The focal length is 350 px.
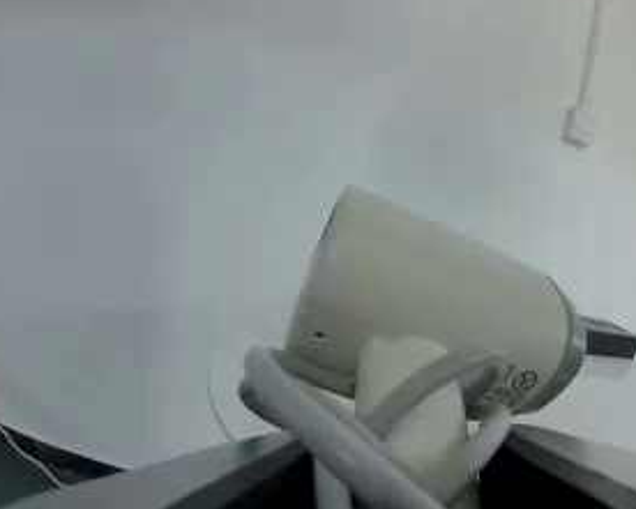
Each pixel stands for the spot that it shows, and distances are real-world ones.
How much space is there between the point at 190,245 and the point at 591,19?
48.43 inches

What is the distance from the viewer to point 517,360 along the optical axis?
4.47 inches

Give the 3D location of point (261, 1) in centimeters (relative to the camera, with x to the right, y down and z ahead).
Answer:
(-15.4, -57.0, 71.0)

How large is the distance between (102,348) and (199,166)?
1.717 ft

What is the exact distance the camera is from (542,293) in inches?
4.56

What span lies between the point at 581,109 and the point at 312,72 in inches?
27.21

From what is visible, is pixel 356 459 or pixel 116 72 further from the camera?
pixel 116 72

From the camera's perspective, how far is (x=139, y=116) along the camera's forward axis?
0.760 metres

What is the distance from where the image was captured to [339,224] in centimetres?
11.9

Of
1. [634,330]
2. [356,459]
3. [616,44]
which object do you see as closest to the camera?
[356,459]

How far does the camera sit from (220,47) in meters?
0.731

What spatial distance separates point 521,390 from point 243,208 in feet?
2.416

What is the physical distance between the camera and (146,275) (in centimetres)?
82.2

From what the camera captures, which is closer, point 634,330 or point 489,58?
point 489,58

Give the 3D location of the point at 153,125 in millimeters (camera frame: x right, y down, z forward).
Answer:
(-379, -285, 763)

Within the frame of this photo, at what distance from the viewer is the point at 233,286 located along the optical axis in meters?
0.823

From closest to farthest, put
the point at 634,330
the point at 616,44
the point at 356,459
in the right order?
the point at 356,459 → the point at 616,44 → the point at 634,330

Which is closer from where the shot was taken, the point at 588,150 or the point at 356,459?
the point at 356,459

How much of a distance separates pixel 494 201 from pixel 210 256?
27.20 inches

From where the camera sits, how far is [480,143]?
754 mm

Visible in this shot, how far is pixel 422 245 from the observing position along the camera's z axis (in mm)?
117

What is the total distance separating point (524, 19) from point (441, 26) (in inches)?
9.50

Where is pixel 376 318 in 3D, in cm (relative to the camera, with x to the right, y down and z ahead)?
(1.9, 2.1, 11.2)
